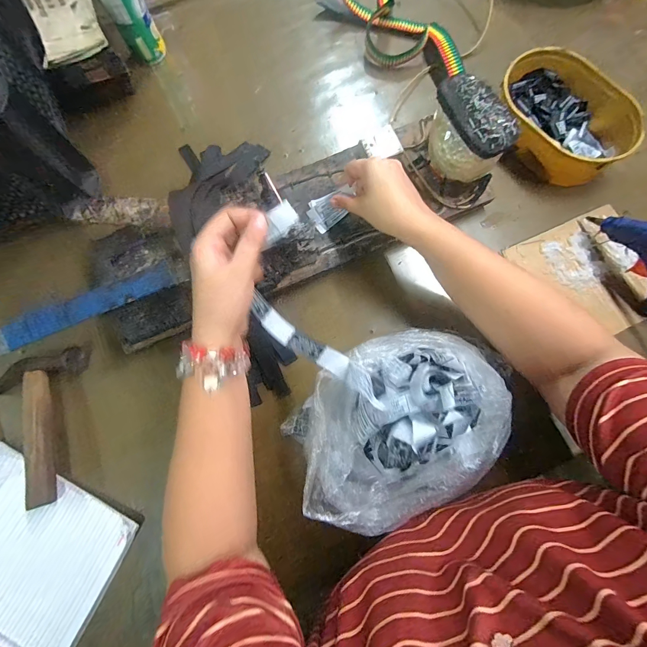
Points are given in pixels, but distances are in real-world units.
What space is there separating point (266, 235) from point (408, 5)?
54.9cm

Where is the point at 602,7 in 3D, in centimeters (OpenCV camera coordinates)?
(42.0, -47.6, 49.6)

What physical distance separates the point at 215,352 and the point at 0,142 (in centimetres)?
35.2

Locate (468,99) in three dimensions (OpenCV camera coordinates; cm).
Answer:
(15.2, -23.5, 34.6)

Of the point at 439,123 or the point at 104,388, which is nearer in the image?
the point at 439,123

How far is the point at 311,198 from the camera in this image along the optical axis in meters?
0.43

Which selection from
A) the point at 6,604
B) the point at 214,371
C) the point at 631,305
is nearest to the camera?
the point at 214,371

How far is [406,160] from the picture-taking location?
434 millimetres

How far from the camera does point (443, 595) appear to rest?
234 millimetres

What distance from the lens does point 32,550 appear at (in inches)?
14.46

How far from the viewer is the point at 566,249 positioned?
0.44 metres

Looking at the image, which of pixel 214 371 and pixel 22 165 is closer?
pixel 214 371

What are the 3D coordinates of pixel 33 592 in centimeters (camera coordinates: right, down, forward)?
(-31.3, 29.1, 35.5)

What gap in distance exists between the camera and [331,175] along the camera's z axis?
1.438 feet

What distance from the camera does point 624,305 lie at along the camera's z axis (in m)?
0.42

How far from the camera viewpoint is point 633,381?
266mm

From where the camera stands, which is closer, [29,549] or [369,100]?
[29,549]

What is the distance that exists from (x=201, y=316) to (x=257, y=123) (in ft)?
1.25

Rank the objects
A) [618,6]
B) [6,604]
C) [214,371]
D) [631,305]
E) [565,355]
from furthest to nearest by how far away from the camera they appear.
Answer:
1. [618,6]
2. [631,305]
3. [6,604]
4. [565,355]
5. [214,371]

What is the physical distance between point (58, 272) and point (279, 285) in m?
0.30

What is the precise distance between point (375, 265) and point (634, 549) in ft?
1.09

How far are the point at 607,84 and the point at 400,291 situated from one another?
0.39 meters

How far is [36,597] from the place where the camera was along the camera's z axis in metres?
0.35
